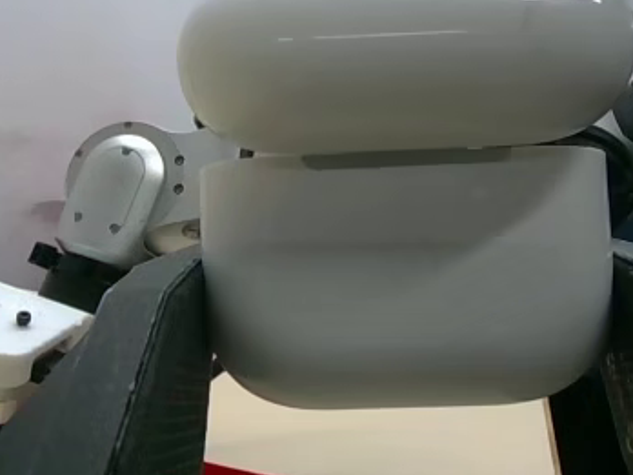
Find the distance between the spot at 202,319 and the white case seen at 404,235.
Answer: Approx. 1.1 inches
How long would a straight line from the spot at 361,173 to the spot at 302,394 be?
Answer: Approx. 1.1 inches
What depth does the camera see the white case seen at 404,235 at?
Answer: Approx. 3.4 inches
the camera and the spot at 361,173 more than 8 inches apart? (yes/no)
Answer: No
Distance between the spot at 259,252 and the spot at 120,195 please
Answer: Approx. 9.3 inches
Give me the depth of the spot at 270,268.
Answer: Approx. 3.5 inches
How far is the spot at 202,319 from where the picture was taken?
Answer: Approx. 3.6 inches
